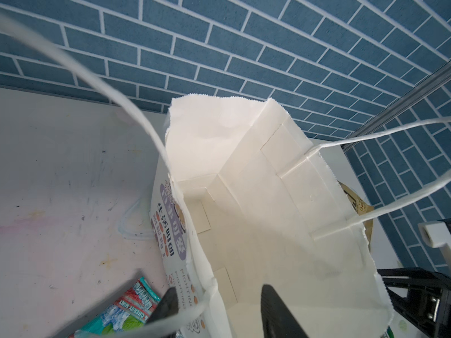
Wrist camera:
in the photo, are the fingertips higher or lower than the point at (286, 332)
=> higher
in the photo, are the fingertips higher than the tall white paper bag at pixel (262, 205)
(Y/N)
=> N
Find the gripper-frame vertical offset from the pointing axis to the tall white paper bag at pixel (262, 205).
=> down 5.3 cm
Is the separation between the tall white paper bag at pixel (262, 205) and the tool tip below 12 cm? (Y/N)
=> N
